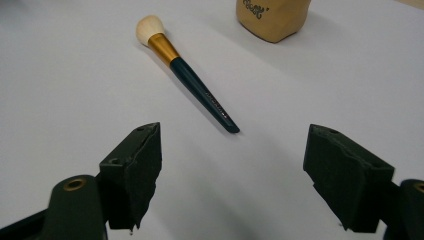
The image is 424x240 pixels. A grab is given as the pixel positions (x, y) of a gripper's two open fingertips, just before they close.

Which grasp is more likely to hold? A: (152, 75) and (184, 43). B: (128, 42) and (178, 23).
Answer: A

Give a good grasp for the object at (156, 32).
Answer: [[164, 81], [199, 67]]

